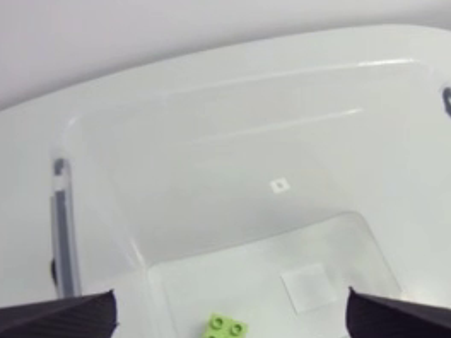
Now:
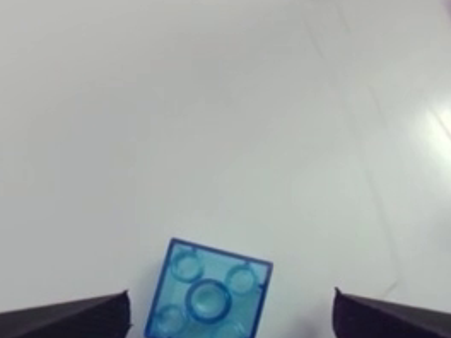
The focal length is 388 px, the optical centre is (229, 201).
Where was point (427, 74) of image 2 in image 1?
out of view
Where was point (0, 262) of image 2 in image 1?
out of view
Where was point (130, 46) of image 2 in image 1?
out of view
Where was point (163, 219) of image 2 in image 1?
out of view
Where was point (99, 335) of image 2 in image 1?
on the gripper
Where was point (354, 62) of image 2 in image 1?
out of view
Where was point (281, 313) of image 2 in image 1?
out of view
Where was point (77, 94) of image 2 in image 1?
out of view
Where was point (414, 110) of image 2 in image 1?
out of view
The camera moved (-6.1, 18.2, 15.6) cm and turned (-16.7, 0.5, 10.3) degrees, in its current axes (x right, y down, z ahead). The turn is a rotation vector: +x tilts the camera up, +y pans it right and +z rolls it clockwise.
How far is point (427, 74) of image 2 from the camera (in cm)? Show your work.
Same point in image 1: out of view, so can't triangulate
Estimated depth ≈ 14.8 cm
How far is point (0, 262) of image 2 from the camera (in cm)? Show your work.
Same point in image 1: out of view, so can't triangulate
Estimated depth ≈ 13.2 cm
